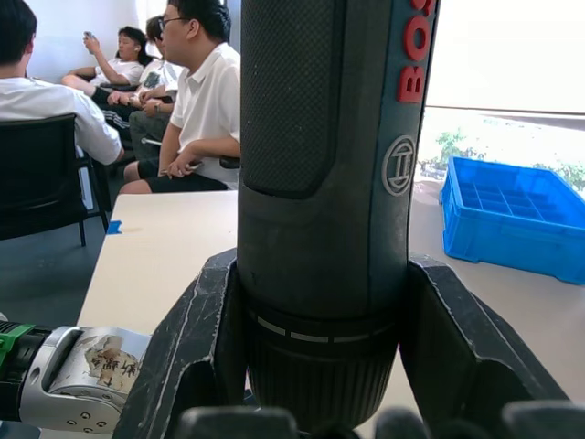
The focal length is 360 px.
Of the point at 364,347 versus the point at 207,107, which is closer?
the point at 364,347

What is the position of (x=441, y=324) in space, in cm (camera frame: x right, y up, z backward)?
(2.7, -2.0, -6.4)

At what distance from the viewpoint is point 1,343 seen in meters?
0.22

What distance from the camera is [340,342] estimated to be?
71mm

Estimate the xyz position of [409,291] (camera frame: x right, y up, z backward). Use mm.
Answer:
(25, -17, -78)

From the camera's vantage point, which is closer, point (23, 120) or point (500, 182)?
point (500, 182)

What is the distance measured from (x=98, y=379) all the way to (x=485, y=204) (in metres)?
0.61

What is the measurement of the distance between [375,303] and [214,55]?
3.914 feet

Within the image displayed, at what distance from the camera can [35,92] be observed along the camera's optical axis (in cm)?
101.5

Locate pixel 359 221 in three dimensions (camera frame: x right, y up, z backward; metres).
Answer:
(0.012, -0.001, -0.064)

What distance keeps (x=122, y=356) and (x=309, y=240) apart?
0.726 feet

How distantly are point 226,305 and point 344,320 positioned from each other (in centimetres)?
2.3

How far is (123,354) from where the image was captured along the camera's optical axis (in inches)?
9.18

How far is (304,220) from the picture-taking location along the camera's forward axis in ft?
0.21

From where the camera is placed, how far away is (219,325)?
62mm

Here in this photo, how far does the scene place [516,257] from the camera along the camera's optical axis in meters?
0.49

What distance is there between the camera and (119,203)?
61.2 centimetres

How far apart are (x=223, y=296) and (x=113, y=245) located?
19.29 inches

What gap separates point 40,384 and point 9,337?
0.04 metres

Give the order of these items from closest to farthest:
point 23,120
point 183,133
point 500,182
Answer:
point 500,182
point 23,120
point 183,133

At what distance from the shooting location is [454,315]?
2.45 inches

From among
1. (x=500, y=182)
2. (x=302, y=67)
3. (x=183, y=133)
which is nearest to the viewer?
(x=302, y=67)
